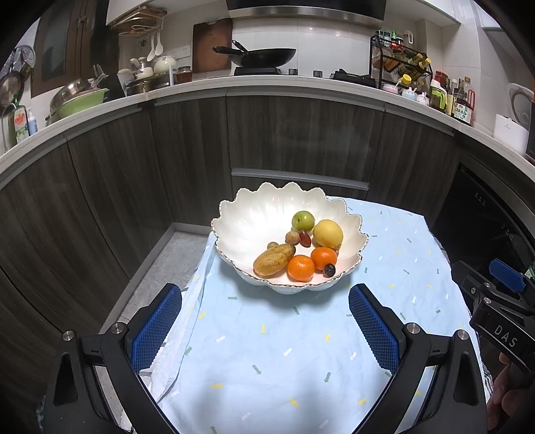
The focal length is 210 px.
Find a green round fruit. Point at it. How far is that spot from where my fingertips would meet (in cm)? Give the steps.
Where the fingertips would meet: at (265, 280), depth ≈ 13.1 cm
Green round fruit: at (303, 220), depth ≈ 40.4 cm
Forward = object depth - fingertip depth = 40.4 - 13.1 = 27.3 cm
Right of the fingertips ≈ 7.6 cm
Down from the fingertips ≈ -4.8 cm
Distance = √(forward² + right² + down²) = √(27.3² + 7.6² + (-4.8)²) = 28.7 cm
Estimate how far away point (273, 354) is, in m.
0.243
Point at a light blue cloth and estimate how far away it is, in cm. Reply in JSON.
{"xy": [320, 380], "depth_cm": 20.9}
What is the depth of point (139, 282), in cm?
86.1
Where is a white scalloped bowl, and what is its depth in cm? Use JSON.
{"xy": [257, 219], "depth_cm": 45.2}
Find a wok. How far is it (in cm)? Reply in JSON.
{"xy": [268, 57], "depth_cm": 68.6}
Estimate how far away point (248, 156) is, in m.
0.792
